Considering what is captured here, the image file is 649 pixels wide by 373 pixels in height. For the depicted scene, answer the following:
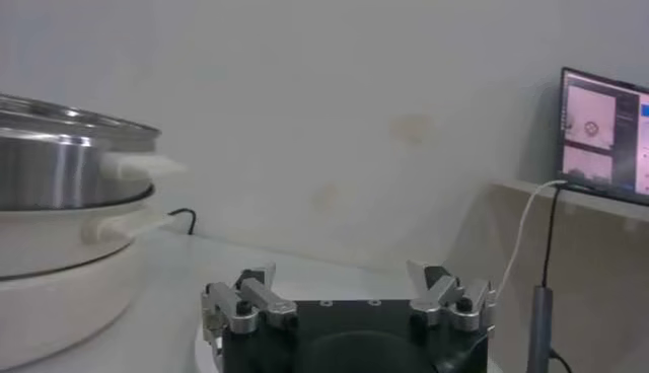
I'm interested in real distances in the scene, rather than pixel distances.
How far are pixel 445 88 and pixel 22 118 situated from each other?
654 millimetres

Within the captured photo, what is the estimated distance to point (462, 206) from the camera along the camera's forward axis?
727mm

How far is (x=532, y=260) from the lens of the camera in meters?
0.66

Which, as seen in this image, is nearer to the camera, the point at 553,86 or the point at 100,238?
the point at 100,238

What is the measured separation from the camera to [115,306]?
1.200ft

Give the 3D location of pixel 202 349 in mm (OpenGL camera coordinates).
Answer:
(-127, -160, -338)

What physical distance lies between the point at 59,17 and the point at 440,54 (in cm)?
72.1

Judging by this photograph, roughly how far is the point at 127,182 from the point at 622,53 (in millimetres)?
941

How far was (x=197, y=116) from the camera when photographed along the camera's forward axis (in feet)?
2.15

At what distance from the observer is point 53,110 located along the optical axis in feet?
1.54

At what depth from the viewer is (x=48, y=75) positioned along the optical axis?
626 mm

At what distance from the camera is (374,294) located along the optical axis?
0.61 metres

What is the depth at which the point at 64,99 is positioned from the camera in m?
0.63

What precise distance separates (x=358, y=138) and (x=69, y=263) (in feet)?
1.69

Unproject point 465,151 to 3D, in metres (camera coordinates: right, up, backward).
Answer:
(0.290, 0.082, -0.707)

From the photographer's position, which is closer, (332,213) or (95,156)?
(95,156)

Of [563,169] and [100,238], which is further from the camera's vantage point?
[563,169]

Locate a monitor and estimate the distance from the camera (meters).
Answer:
(605,132), 0.663 meters
